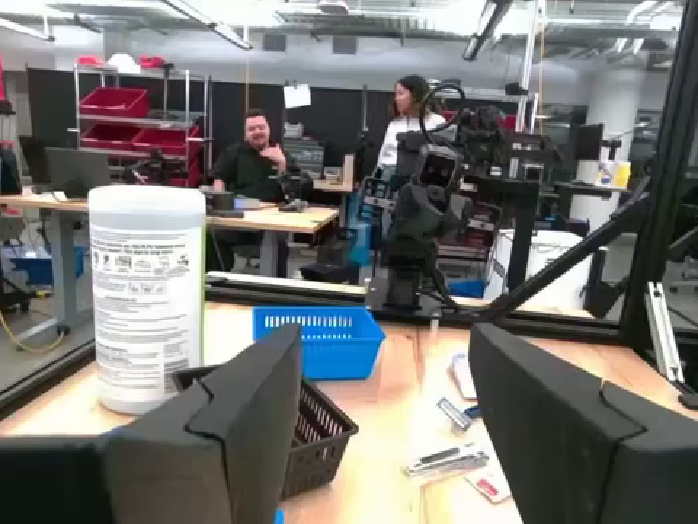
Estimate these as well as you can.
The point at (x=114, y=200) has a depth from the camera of 41 cm.
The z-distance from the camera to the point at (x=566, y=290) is 202 cm.
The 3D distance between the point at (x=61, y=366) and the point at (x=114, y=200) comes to 22 cm.
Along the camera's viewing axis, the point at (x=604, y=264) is 198 cm out.
